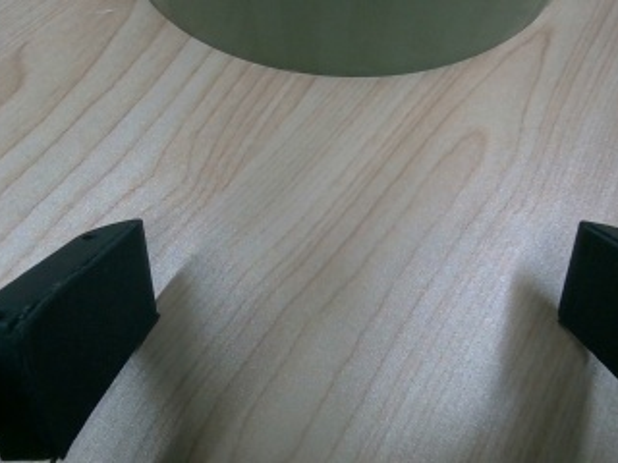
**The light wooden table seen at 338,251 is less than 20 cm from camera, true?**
Yes.

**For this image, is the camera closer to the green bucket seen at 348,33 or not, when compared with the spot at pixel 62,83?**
Yes.

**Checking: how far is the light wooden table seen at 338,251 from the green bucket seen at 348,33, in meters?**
Roughly 0.052 m.

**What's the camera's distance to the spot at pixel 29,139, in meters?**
Roughly 0.118 m.

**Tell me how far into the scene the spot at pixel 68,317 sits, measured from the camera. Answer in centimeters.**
Roughly 6.2 cm.

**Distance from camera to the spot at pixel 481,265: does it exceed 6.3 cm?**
Yes.

